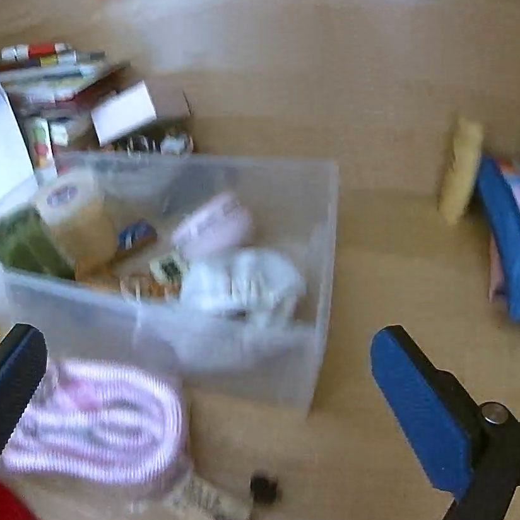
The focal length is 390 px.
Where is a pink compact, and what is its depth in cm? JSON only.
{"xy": [221, 224], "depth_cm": 26.3}
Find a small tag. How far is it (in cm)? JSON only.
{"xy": [218, 515], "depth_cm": 14.8}
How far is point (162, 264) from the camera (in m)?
0.29
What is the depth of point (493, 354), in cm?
20.5
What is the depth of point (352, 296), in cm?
27.2
